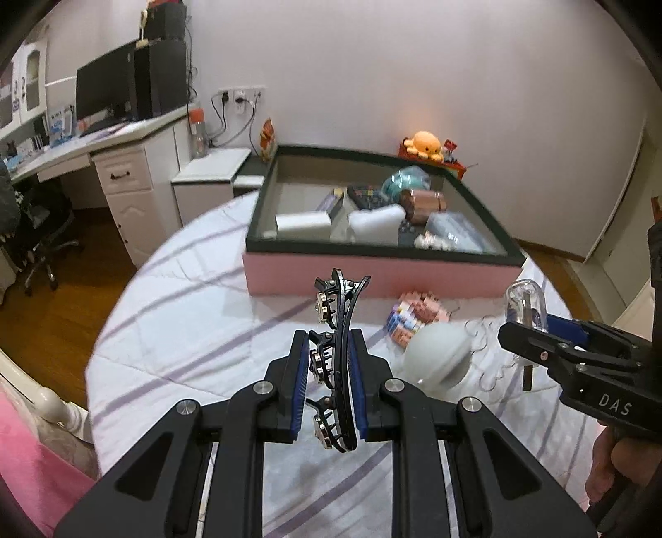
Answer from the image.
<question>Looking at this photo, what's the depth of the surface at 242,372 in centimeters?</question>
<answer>16.3 cm</answer>
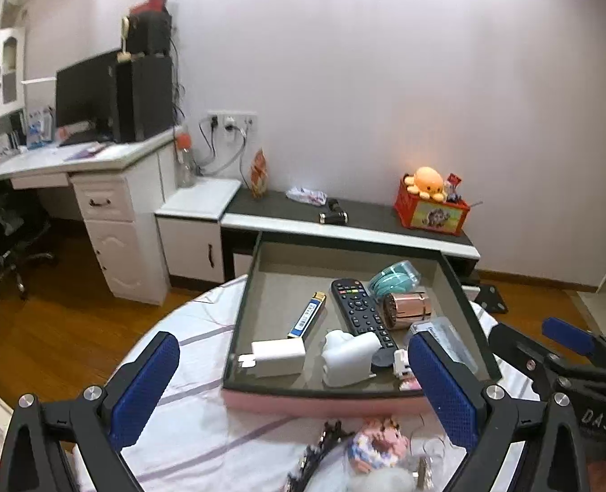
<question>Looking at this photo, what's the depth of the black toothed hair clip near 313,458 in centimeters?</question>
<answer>18.7 cm</answer>
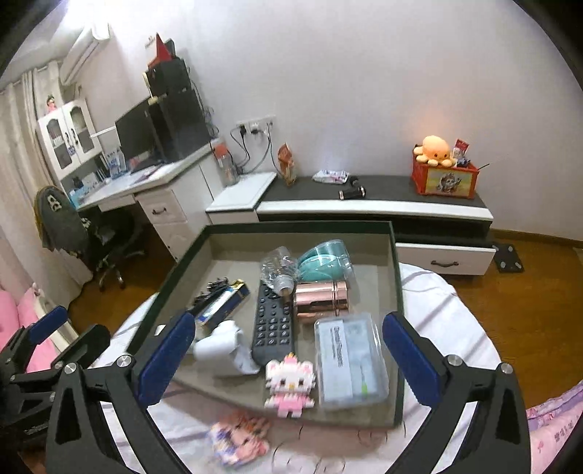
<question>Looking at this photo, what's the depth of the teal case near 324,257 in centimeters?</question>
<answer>24.7 cm</answer>
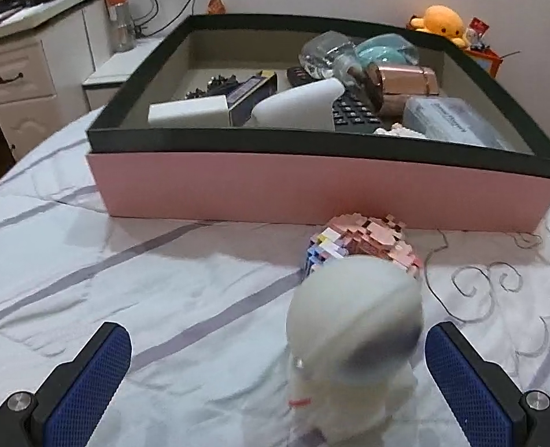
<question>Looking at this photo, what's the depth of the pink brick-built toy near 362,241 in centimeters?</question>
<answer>16.6 cm</answer>
